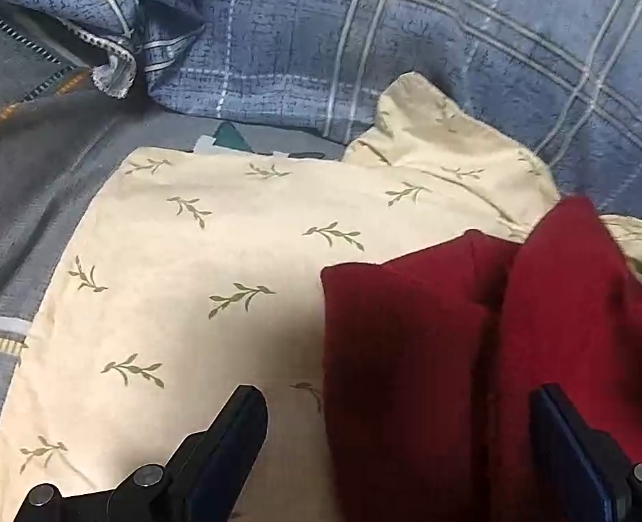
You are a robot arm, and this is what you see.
For this image, determine the depth of the cream cloth at pixel (190,290).
Close to 16.7 centimetres.
Determine whether the spot at pixel (180,395) is positioned farther from the camera than the spot at pixel (164,276).
No.
Could you estimate how far the spot at pixel (104,13) is from the camera?
Roughly 18.5 centimetres from the viewpoint.
I want the depth gap: how far behind the spot at pixel (409,33) is the spot at pixel (312,85)?
The spot at pixel (312,85) sits 4.0 centimetres further back.
Based on this photo, what's the distance between the cream cloth at pixel (190,290) and the spot at pixel (180,395)?
Straight line: 4.4 centimetres.
